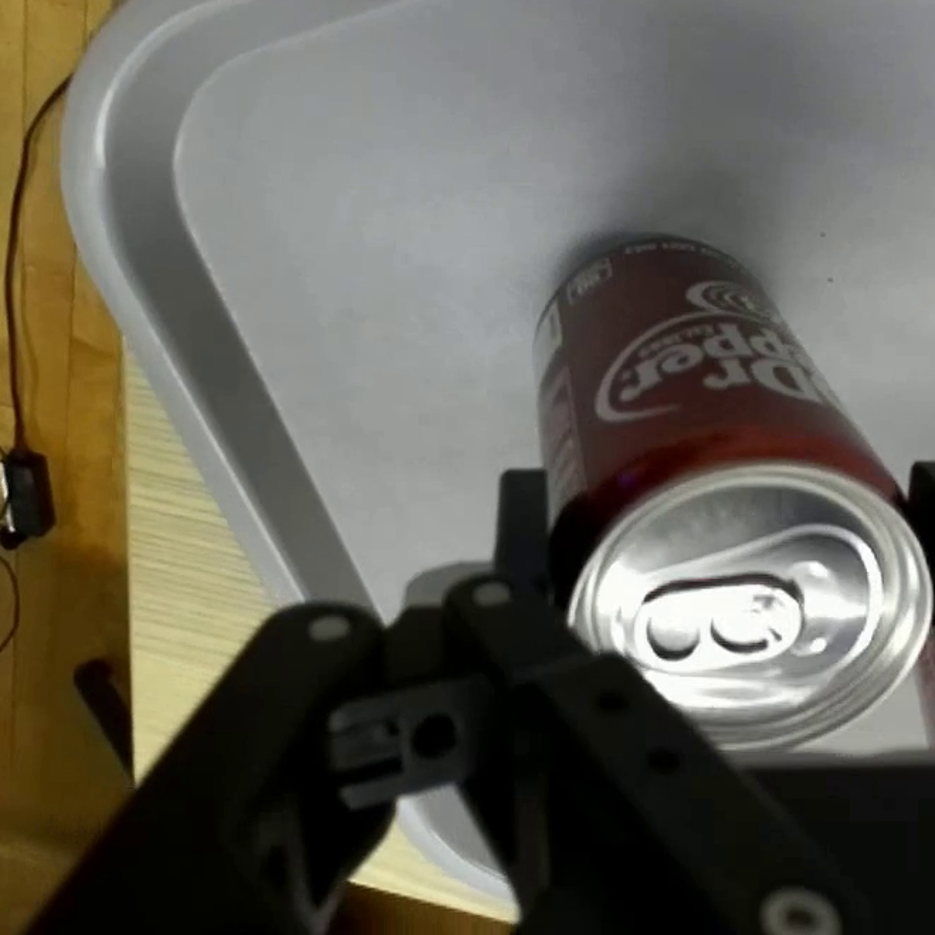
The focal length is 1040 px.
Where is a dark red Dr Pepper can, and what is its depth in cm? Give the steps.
Position in the image: (737, 554)
Edges: (568, 597), (841, 408)
Span in the image = sqrt((841 - 568)^2 + (597 - 408)^2) = 332 px
Real span ≈ 5.1 cm
Depth = focal length * real span / span in the image = 1040 * 5.1 / 332 = 16.0 cm
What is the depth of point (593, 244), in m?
0.239
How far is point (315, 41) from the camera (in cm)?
21.8
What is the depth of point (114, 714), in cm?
137.6
